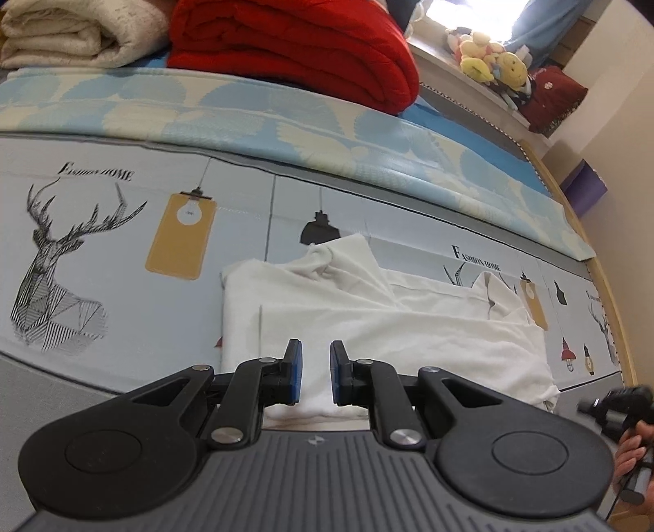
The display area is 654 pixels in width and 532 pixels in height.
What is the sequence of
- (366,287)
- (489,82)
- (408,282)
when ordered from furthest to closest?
(489,82)
(408,282)
(366,287)

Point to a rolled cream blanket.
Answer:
(77, 32)

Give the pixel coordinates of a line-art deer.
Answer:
[42,283]

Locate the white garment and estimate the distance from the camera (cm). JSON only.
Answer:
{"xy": [388, 323], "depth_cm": 33.7}

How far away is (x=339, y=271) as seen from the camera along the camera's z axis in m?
0.328

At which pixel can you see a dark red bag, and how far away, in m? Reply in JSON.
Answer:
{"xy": [551, 98], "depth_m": 0.916}

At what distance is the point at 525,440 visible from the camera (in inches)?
1.98

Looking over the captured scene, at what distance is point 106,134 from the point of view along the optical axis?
339 millimetres

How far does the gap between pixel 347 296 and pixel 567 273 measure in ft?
2.454

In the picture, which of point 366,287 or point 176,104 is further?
point 176,104

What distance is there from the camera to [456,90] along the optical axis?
0.987m

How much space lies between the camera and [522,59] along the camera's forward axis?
1.070 m

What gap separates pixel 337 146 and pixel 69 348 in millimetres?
483

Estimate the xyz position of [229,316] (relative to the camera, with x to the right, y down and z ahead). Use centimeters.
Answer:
(-8.1, 3.8, 26.6)

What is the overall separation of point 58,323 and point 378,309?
342mm

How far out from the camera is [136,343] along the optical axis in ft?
0.773

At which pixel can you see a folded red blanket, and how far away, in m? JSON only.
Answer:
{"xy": [294, 44], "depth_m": 0.483}

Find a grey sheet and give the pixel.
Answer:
(41, 388)

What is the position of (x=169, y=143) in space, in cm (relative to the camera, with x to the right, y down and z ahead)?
(-21.7, -19.1, 37.5)

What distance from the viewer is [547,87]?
92.1 centimetres

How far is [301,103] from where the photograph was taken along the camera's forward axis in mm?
538

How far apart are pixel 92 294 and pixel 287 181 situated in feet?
0.965

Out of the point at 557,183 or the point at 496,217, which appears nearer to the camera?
the point at 496,217
